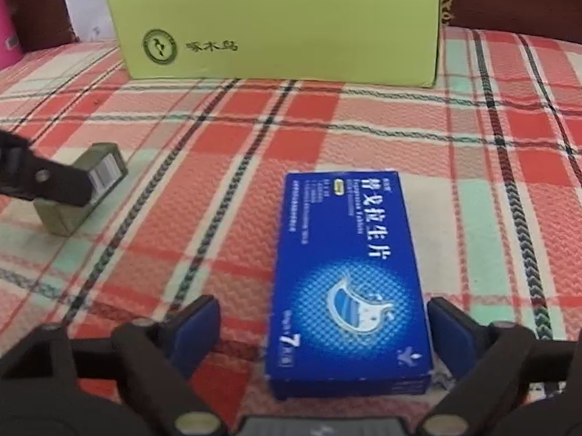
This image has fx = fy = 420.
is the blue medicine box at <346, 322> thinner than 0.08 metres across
yep
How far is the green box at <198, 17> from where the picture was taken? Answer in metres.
0.302 metres
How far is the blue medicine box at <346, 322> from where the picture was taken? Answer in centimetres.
12.9 centimetres
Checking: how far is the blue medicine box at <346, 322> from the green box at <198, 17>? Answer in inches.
10.8 inches
